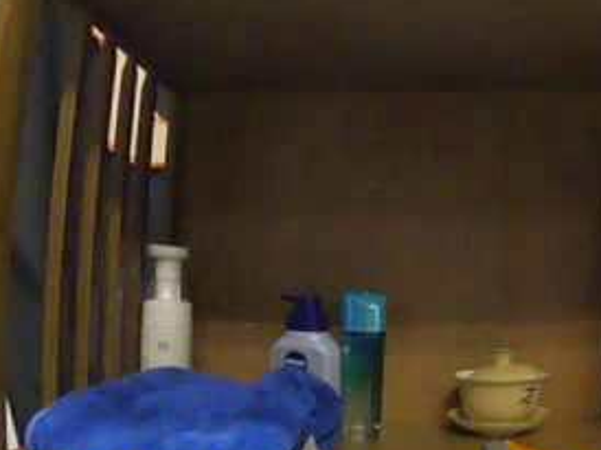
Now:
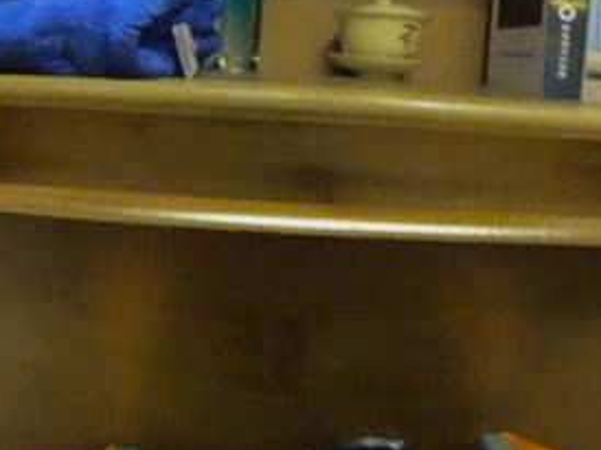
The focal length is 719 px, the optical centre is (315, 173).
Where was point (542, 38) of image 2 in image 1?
out of view
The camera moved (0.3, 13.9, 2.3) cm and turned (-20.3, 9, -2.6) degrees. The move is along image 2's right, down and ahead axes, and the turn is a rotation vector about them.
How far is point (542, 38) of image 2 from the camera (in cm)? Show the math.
In image 1: out of view, so can't triangulate
Estimated depth ≈ 51.8 cm
